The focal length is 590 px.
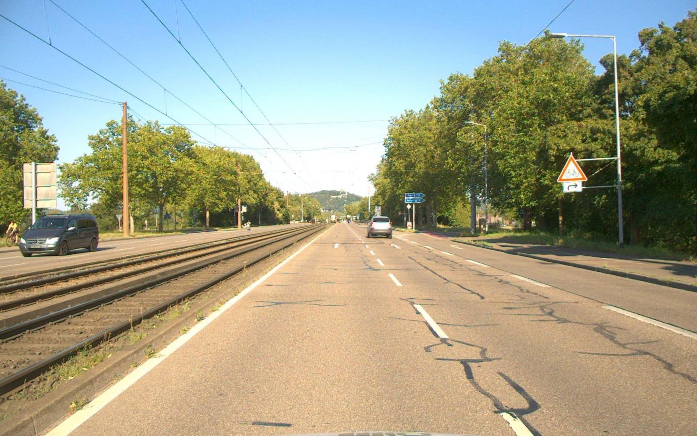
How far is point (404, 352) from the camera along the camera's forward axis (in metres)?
6.78

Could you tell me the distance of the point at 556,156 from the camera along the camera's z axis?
90.1 feet

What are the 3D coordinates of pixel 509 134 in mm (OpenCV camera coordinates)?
(10745, -5293, 40570)

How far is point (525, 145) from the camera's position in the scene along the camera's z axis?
128 feet

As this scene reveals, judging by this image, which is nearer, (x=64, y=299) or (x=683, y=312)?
(x=683, y=312)

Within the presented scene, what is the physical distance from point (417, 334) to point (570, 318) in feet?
9.16

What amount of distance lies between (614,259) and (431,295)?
1098cm

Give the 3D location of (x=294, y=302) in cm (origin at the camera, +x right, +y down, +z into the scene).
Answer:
(-110, 154, 1073)

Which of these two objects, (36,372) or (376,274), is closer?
(36,372)

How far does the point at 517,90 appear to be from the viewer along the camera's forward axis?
49.3m

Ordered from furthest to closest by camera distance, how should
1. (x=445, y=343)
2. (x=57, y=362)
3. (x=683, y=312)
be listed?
(x=683, y=312), (x=445, y=343), (x=57, y=362)

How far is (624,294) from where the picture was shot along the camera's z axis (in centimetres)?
1227

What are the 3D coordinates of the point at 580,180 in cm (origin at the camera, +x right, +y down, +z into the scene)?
(945, -134, 2444)

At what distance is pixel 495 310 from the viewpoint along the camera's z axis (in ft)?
32.5

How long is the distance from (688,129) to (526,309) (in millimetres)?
9823

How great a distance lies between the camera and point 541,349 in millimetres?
6949

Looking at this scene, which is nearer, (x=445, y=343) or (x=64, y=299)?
(x=445, y=343)

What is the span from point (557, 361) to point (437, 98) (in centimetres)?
5619

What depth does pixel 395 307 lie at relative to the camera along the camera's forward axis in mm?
10093

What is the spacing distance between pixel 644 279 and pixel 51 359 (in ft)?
45.6

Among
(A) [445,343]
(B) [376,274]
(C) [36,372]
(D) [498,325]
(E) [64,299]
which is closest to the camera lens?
(C) [36,372]

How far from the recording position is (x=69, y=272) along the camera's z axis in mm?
18189

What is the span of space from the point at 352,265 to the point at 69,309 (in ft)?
34.9
